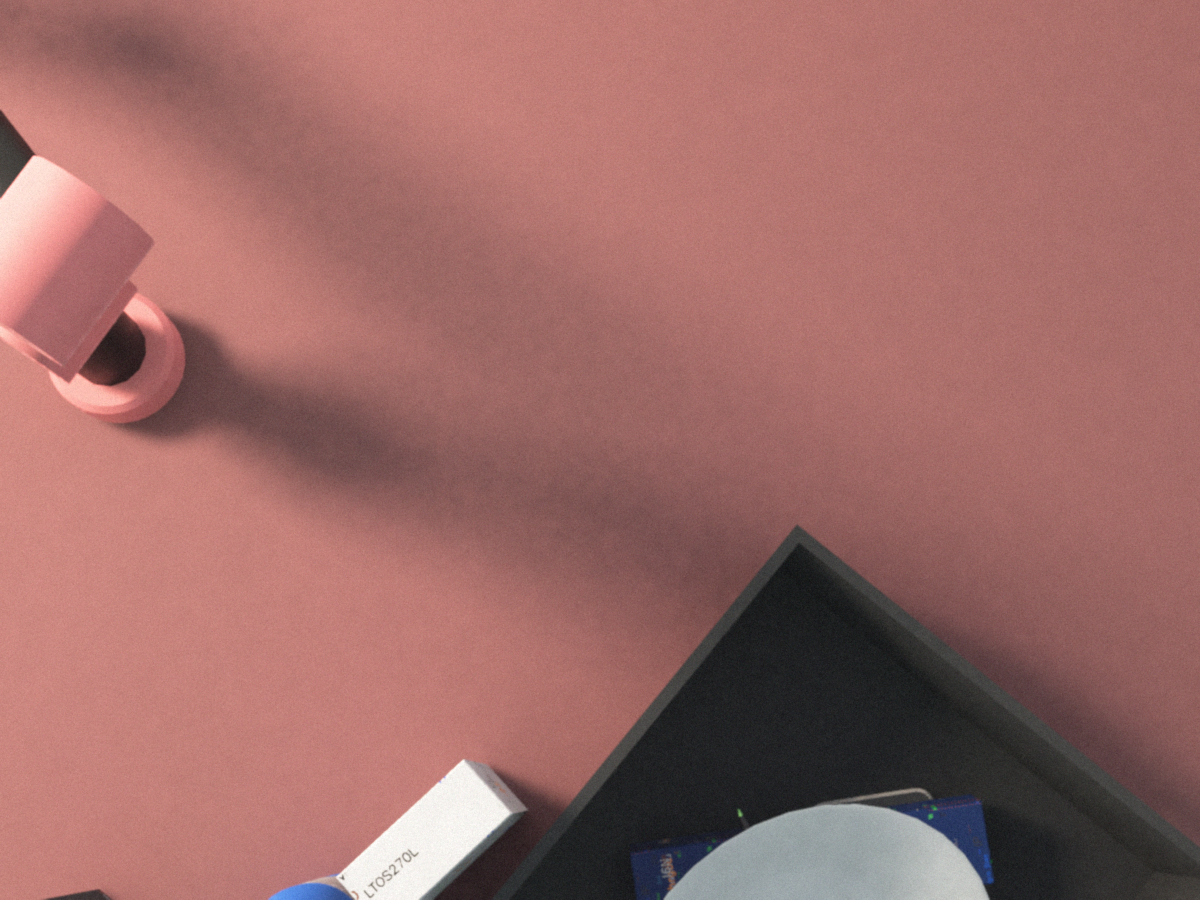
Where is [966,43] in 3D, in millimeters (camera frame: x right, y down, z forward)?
(240, -266, 1157)

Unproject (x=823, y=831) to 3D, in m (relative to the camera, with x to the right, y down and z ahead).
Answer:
(0.117, 0.200, 0.924)

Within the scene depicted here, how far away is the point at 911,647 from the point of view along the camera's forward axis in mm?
1000

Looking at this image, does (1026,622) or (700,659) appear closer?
(700,659)

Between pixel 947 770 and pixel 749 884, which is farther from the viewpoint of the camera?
pixel 947 770

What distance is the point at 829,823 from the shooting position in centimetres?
92.0

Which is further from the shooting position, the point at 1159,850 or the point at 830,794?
the point at 830,794

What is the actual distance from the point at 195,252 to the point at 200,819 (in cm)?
35.7

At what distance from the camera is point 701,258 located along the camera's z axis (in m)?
1.130

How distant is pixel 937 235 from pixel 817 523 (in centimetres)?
20.3

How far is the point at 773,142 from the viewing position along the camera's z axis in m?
1.145

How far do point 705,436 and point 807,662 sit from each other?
0.154m

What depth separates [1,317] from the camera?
28.04 inches

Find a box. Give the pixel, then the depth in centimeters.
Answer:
[436,837], 89.5 centimeters

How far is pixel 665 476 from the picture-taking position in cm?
110.4

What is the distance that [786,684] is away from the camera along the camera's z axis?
107.5 centimetres

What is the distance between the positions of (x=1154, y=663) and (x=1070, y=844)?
12.2 cm

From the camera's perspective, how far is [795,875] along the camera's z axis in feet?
3.082
